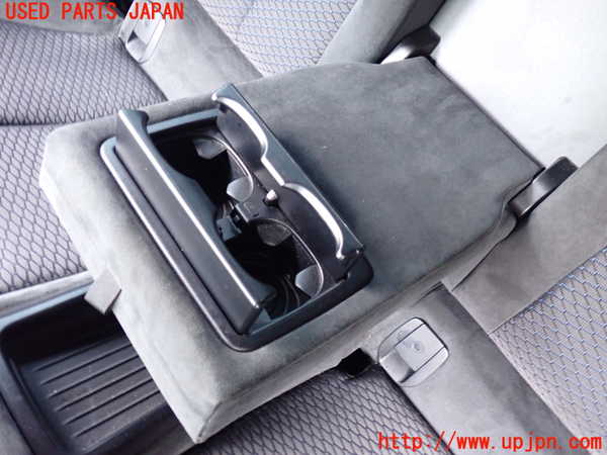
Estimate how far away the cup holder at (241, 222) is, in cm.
41.1
